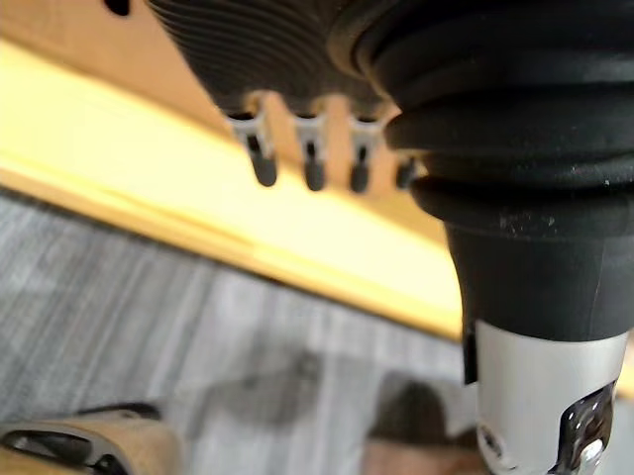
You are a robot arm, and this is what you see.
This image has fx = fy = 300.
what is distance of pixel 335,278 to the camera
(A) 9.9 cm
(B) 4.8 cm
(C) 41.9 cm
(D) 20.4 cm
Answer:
(C)
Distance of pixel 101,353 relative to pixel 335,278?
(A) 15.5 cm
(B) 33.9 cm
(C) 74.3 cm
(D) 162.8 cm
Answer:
(B)
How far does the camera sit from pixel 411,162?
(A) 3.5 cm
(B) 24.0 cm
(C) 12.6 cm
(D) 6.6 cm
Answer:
(C)
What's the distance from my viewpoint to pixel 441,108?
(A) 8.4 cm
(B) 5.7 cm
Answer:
(B)
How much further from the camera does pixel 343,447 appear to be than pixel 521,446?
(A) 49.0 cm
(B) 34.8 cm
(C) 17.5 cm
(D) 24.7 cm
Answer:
(A)
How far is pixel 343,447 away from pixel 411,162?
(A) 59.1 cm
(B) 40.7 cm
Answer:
(A)
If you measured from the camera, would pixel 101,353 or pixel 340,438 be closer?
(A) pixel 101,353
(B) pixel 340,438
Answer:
(A)
